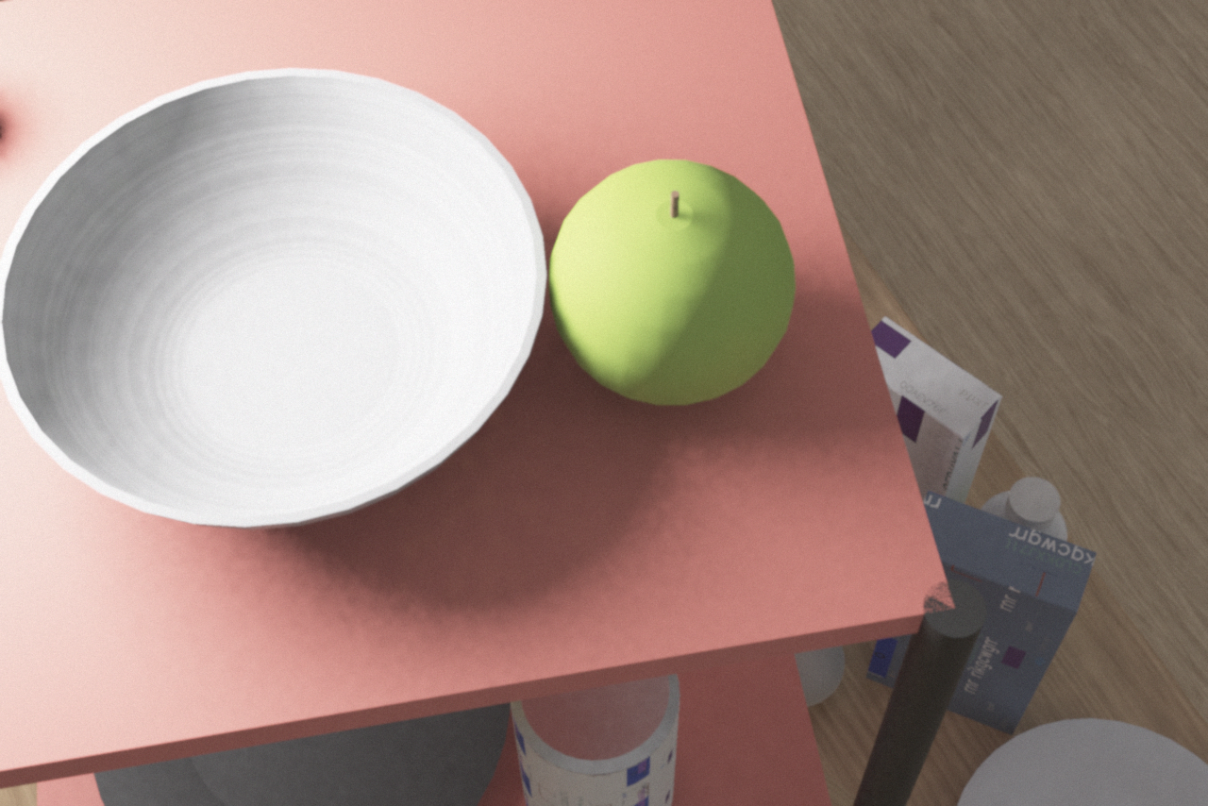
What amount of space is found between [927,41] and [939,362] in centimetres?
128.4

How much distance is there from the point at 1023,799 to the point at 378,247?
26.39 inches

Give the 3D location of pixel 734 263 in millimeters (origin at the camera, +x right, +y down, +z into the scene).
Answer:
(38, -40, 515)

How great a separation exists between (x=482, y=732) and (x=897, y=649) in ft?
1.230

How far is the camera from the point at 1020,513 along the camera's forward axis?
1.053 meters

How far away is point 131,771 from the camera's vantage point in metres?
0.791

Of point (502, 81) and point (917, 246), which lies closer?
point (502, 81)

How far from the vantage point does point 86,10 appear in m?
0.654

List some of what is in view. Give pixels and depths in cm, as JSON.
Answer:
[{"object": "can", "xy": [600, 745], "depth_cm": 68.0}]

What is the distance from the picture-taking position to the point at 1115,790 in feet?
3.604

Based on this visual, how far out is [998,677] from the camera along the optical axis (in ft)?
3.489

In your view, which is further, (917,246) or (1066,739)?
(917,246)

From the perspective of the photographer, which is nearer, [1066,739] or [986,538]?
[986,538]

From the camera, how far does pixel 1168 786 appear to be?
3.585 feet

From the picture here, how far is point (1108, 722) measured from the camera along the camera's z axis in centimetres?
110.5

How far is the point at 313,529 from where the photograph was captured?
0.544 m

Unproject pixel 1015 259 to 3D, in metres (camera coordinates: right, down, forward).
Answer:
(0.479, -0.168, 2.080)

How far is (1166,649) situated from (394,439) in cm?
144.9
